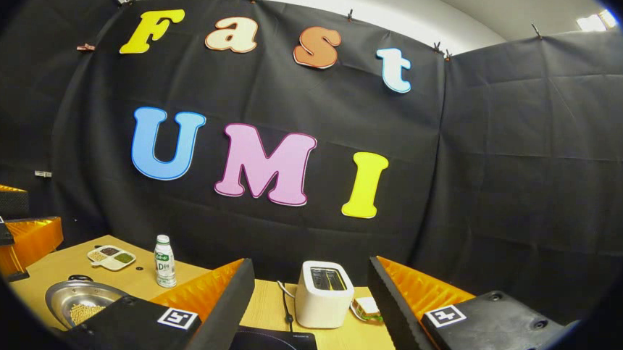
The camera sees point (388,124) at a depth of 106.7 cm.
From point (388,124) to point (337,114) it is 26.2 cm.
From the viewpoint, point (337,114) is farther than point (356,319) by approximately 44.8 cm.
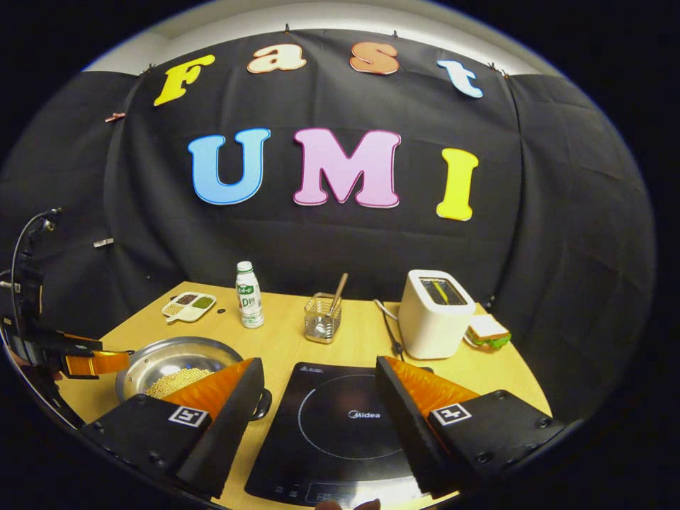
The camera sees point (374,295) at a depth of 94.5 cm.
From point (374,295) to point (270,319) it is 46.5 cm.
From the viewpoint, point (270,319) is farther than point (188,367) by approximately 30.2 cm.
